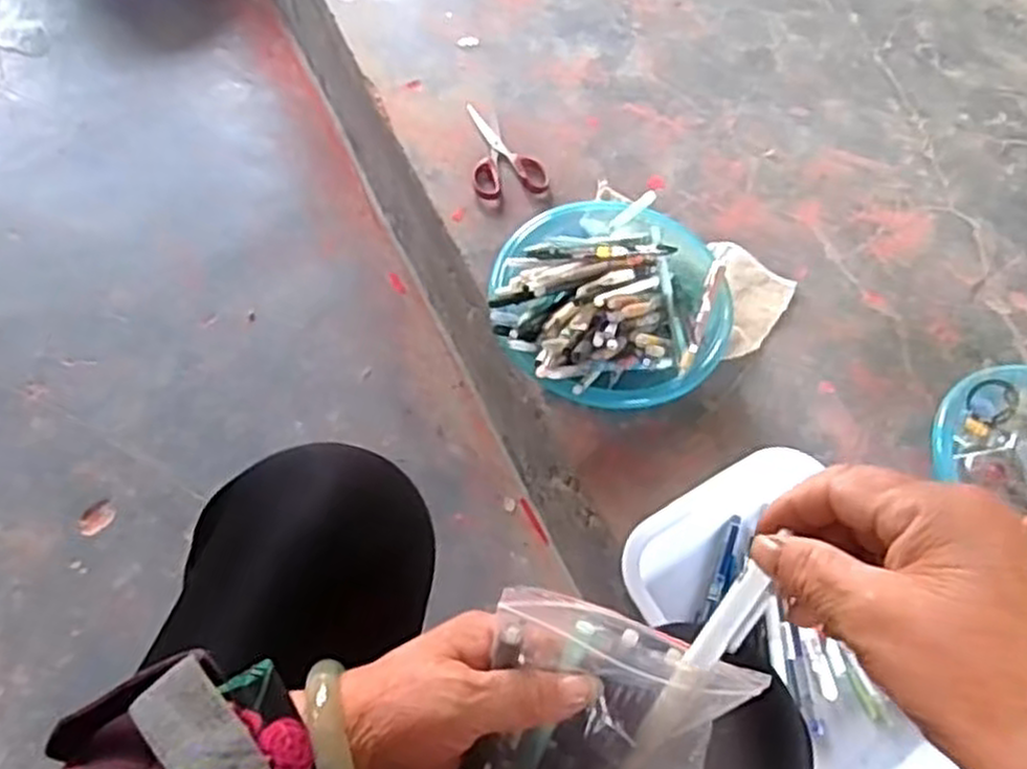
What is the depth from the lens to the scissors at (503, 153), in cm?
94.7
